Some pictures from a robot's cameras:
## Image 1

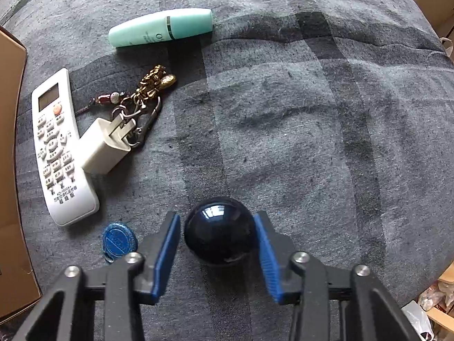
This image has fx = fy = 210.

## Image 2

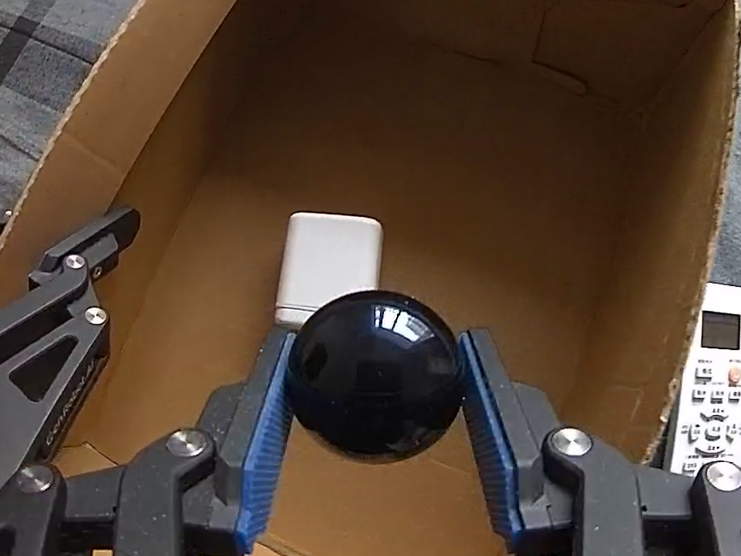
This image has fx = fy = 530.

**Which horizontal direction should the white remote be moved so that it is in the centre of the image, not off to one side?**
left

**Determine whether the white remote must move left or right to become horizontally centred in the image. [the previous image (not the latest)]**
right

